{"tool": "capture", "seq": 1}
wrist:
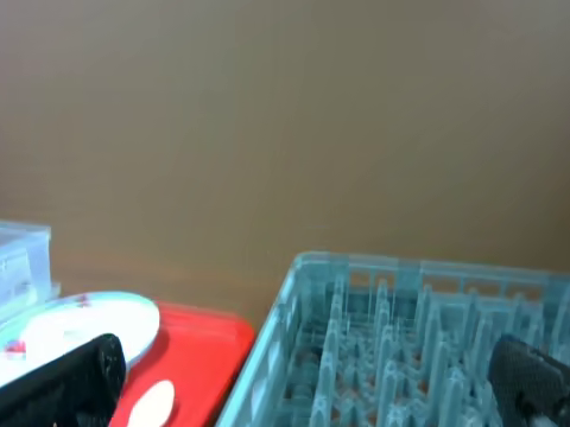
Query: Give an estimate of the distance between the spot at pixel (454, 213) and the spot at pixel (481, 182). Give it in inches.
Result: 2.4 inches
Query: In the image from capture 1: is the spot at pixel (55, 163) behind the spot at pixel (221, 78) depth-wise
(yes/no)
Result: Yes
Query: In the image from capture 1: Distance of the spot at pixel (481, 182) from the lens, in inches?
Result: 21.9 inches
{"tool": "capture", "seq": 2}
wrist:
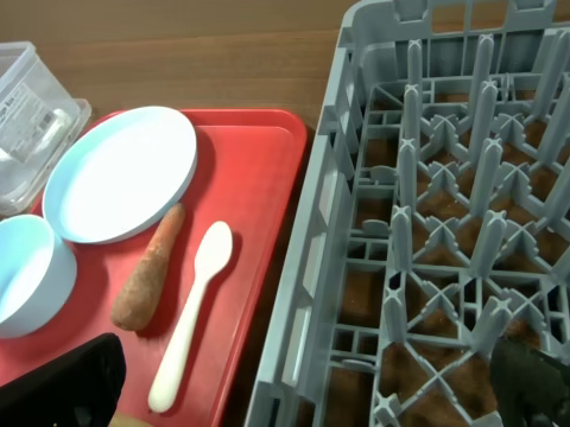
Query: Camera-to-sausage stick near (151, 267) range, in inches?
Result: 13.4 inches
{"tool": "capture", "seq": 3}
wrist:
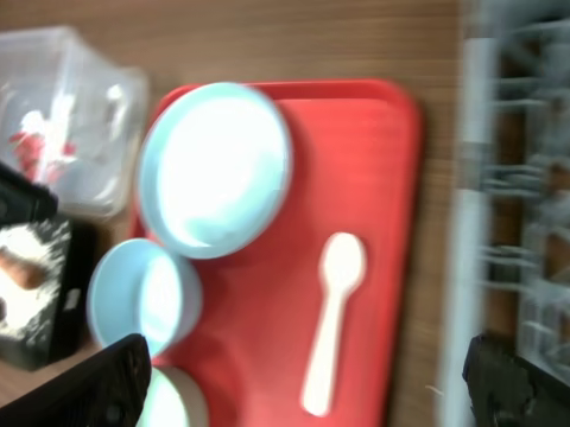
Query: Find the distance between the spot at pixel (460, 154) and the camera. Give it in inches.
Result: 12.3 inches
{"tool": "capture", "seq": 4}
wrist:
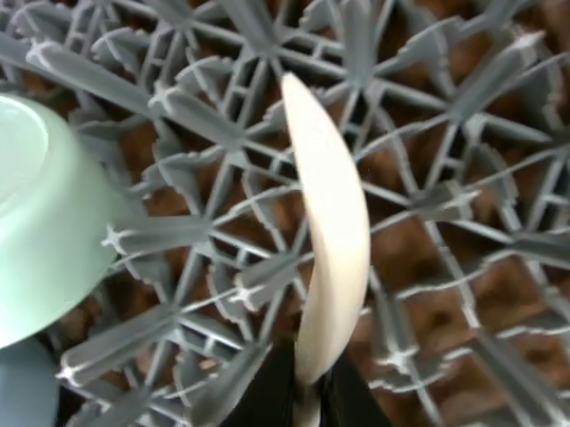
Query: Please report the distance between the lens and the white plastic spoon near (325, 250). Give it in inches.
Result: 3.0 inches
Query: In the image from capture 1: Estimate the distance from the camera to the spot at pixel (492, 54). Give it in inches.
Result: 20.1 inches
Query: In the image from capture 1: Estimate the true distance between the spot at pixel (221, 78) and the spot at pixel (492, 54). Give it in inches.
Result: 15.8 inches
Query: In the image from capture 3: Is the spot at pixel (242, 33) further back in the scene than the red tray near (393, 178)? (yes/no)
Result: Yes
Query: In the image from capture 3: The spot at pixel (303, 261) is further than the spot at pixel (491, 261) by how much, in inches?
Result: 3.0 inches
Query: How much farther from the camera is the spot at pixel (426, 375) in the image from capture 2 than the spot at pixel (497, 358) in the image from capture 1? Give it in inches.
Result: 6.3 inches
